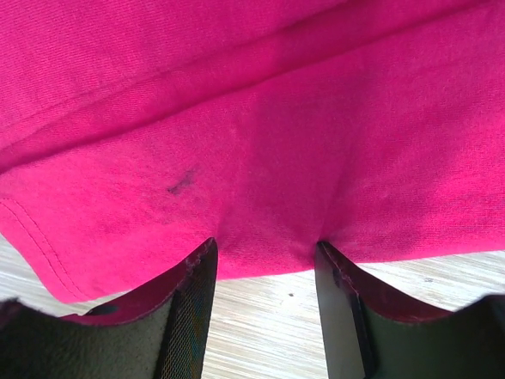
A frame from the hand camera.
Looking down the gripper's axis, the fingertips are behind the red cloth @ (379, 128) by one centimetre.
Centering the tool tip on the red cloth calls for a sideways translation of four centimetres to the right.
